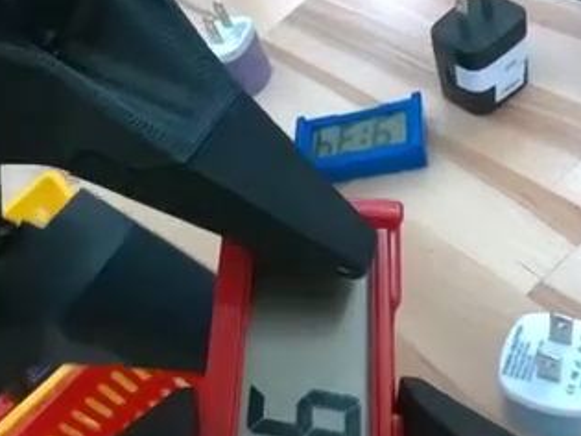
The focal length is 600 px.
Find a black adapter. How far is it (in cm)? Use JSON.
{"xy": [476, 36], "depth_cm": 25.4}
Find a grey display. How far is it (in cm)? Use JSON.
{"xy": [305, 399], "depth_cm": 10.0}
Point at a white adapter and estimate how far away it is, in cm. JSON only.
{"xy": [559, 350], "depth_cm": 18.0}
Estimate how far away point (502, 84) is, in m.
0.27
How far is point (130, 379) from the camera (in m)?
0.23
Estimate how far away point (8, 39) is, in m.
0.09
